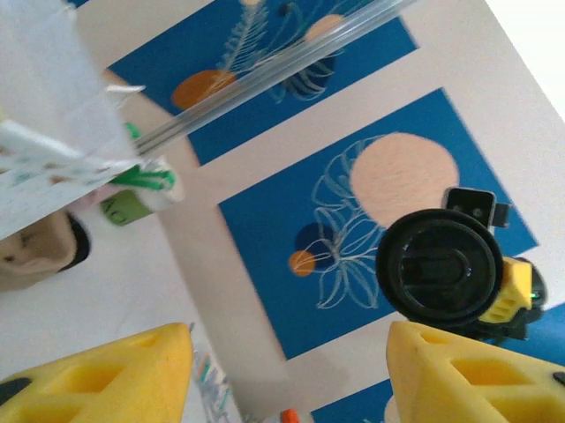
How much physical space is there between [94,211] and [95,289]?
156 mm

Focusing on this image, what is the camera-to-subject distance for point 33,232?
0.395m

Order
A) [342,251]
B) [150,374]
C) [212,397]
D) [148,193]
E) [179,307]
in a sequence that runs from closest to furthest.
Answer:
[150,374] < [148,193] < [212,397] < [179,307] < [342,251]

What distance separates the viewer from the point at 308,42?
0.843m

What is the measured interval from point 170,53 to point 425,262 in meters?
0.655

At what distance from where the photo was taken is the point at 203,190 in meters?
0.899

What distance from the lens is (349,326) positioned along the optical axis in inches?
31.34

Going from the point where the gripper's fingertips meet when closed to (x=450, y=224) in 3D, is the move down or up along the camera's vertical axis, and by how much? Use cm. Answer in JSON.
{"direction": "up", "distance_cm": 2.6}

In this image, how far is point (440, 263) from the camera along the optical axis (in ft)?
0.796

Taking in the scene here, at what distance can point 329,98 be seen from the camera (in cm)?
86.3

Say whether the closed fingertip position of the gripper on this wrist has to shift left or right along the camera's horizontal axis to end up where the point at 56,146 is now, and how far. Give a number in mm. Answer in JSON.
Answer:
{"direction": "left", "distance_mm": 129}

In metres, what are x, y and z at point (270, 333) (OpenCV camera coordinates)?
(-0.030, 0.292, 0.825)

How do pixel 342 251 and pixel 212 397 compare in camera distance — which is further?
pixel 342 251

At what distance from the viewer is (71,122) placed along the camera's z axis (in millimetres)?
282

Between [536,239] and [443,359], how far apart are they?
85.1 cm

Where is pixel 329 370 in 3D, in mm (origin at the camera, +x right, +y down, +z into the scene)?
(107, 366, 791)

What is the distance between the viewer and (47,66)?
0.915 ft

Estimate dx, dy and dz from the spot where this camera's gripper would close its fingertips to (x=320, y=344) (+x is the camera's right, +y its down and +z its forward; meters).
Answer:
(0.084, 0.274, 0.709)

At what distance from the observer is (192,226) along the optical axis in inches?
35.17

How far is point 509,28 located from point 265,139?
62.9 cm

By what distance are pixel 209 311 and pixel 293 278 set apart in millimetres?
226

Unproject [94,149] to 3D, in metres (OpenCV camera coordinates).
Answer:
(-0.149, -0.049, 0.273)

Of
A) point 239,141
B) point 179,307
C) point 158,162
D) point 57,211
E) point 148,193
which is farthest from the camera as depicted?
point 239,141

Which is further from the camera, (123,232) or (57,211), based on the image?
(123,232)

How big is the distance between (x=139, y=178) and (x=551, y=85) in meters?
0.886

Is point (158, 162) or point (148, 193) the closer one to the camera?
point (158, 162)

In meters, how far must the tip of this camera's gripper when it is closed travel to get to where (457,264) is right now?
0.190
